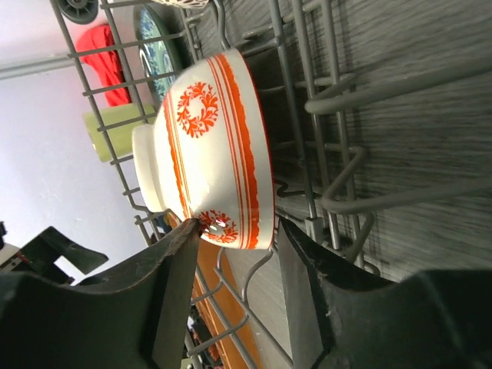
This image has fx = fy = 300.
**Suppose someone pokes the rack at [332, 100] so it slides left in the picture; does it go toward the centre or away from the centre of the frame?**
toward the centre

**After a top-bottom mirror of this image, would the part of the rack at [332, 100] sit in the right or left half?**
right

